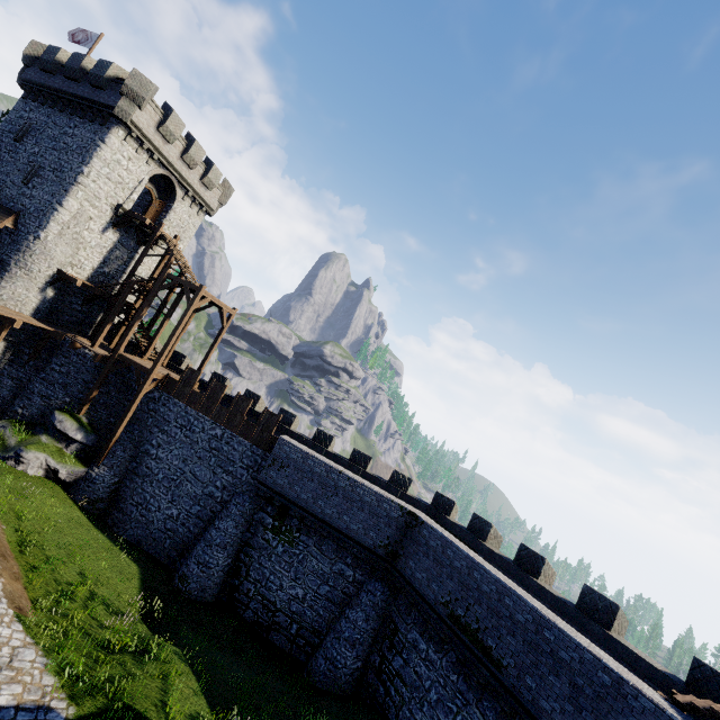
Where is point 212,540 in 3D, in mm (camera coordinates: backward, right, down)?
(-18578, -7634, 9318)

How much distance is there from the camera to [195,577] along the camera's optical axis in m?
17.8

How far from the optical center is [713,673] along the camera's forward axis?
11398 millimetres

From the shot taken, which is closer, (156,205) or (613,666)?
(613,666)

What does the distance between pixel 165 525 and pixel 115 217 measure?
21266mm

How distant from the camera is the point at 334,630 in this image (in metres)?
16.8

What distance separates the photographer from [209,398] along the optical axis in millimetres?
21672

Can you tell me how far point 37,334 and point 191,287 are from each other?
10.8 meters

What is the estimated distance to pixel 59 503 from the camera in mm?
18500

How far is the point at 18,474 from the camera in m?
18.4

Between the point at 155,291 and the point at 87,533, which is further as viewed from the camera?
the point at 155,291

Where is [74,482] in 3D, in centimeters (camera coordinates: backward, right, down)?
(-2033, -1610, 689)

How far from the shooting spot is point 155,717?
983cm

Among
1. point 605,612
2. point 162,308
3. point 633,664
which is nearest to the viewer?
point 633,664

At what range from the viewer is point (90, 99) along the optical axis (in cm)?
2372

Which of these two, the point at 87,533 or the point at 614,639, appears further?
the point at 87,533

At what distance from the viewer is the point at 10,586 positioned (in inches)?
455

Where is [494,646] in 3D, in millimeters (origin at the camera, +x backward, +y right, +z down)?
(-12516, 4674, 9954)

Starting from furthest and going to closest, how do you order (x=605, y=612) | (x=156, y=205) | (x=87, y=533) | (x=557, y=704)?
(x=156, y=205)
(x=87, y=533)
(x=605, y=612)
(x=557, y=704)

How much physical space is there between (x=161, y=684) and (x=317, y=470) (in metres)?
9.82

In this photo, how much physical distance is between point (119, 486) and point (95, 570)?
634 centimetres

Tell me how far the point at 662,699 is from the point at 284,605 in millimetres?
15175

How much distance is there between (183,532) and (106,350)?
13.7 m
